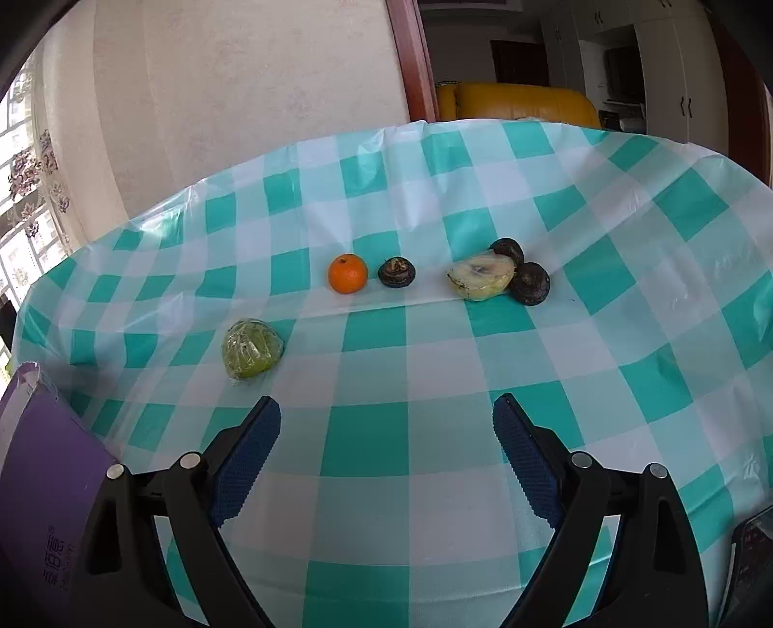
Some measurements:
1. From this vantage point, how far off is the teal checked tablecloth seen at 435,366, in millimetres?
226 mm.
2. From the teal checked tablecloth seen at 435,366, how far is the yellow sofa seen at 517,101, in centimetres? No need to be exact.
133 cm.
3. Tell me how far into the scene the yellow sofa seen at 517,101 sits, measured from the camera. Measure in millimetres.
944 mm.
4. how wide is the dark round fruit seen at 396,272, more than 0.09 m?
No.
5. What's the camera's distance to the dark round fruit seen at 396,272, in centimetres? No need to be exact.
31 cm.
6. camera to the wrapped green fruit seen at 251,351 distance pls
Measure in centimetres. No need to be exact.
24 cm.
